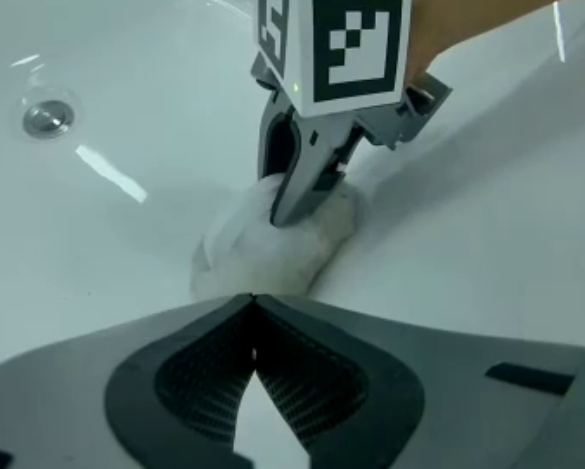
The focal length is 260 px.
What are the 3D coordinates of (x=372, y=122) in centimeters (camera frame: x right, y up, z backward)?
(5.3, 6.9, -15.4)

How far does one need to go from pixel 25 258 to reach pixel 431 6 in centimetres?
39.7

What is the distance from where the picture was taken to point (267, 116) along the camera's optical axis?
0.211 m

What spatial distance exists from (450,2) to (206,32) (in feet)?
1.651

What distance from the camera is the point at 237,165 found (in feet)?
1.122

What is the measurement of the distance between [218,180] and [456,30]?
11.41 inches

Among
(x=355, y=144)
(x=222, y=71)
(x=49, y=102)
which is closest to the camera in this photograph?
(x=355, y=144)

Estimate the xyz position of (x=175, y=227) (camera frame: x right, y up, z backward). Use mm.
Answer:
(-127, 4, -270)

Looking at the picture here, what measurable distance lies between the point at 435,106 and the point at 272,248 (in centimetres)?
18.1

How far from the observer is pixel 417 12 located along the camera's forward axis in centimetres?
12.5

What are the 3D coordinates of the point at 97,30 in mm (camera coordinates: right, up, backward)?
(-326, 333, -275)

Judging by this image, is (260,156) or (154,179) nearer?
(260,156)

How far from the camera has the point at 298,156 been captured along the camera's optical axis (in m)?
0.187

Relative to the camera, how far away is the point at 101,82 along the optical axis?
0.893 ft

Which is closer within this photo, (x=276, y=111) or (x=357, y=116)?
(x=357, y=116)

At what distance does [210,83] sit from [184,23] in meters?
0.206

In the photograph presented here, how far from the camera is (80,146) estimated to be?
237 millimetres

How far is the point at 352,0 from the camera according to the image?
0.089 metres

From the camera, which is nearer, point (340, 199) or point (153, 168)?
point (340, 199)

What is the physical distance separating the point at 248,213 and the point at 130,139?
200 mm

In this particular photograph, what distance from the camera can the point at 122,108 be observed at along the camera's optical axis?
28.0 centimetres

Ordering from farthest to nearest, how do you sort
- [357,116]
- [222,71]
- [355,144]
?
[222,71] > [355,144] > [357,116]

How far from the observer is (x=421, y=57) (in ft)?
0.470
